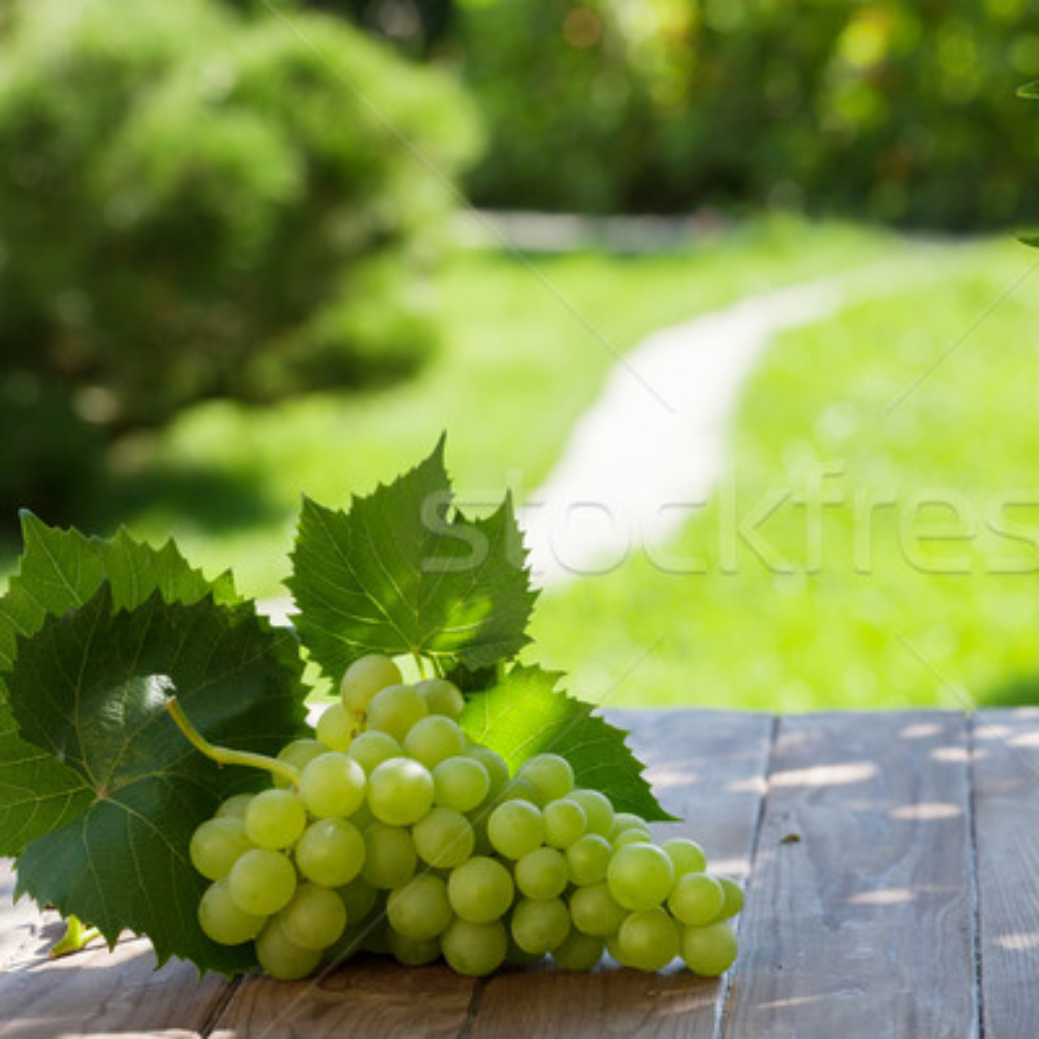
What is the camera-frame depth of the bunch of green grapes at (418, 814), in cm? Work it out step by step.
Edges: (199, 901), (745, 897)
Actual span across the line of sight ≈ 17.5 cm
Span in the image = sqrt((745 - 199)^2 + (901 - 897)^2) = 546 px
Focal length ≈ 4470 px
Distance = focal length * actual span / span in the image = 4470 * 17.5 / 546 = 143.3 cm
